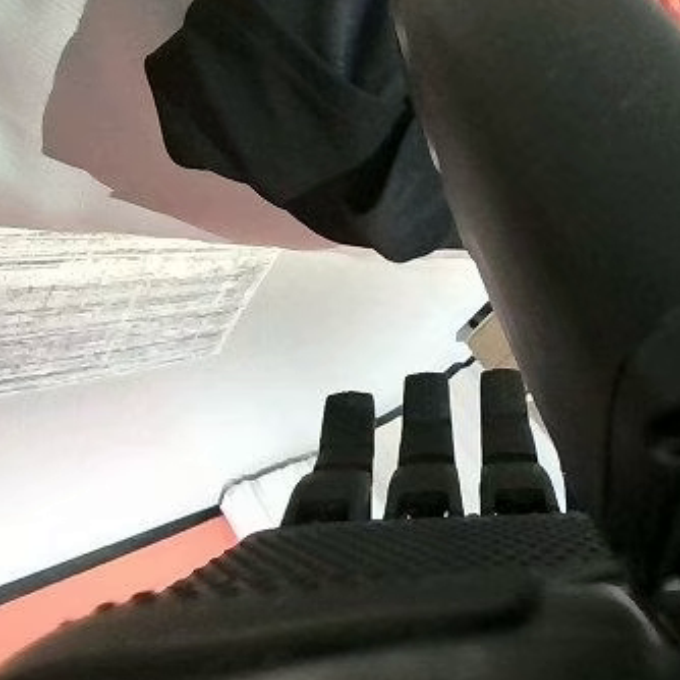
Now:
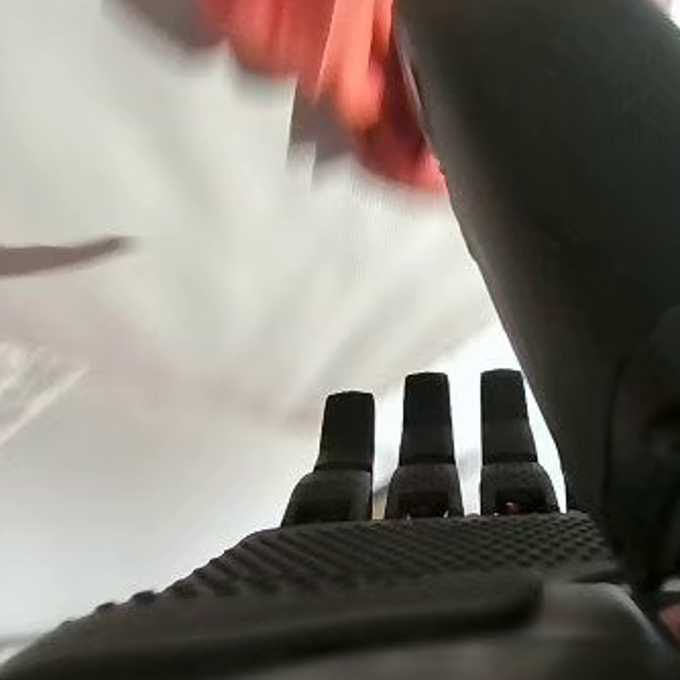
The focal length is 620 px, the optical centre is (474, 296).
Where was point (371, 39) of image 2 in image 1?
hidden
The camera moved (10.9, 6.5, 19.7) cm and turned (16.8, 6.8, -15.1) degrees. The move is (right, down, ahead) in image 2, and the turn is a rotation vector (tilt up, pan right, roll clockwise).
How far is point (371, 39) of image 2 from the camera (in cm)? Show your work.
Match in image 1: hidden, so can't triangulate
Estimated depth ≈ 22.3 cm
